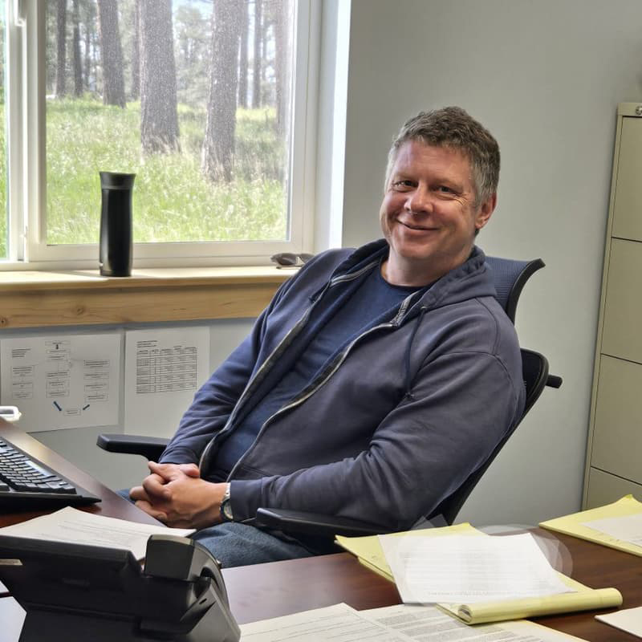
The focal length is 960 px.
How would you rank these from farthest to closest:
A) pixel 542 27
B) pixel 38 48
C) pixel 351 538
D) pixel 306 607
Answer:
1. pixel 542 27
2. pixel 38 48
3. pixel 351 538
4. pixel 306 607

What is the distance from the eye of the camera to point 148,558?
762 millimetres

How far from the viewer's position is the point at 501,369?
5.75 ft

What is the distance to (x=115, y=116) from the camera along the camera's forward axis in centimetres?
269

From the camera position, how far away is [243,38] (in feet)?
9.32

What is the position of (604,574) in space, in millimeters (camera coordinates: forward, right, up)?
(1265, 373, -334)

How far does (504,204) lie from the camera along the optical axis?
10.3ft

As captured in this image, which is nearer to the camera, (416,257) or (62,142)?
(416,257)

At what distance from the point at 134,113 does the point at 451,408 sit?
1.47m

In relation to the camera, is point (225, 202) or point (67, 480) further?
point (225, 202)

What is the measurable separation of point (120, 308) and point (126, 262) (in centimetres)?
12

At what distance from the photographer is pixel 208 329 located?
2.75 meters

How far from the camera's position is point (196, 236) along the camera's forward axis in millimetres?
2875

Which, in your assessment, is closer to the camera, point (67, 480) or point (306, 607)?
point (306, 607)

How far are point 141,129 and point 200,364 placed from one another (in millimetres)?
689

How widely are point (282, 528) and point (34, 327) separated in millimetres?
1213

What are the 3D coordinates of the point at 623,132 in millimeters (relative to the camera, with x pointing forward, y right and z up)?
(3301, 1040, 646)

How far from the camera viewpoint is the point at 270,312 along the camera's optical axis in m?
2.18

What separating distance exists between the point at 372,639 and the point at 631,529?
58 centimetres

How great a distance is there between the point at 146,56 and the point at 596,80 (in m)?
1.52

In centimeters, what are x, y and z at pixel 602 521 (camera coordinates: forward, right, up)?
(148, 43, -31)

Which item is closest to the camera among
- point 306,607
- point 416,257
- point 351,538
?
point 306,607

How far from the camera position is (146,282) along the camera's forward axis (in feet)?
8.47
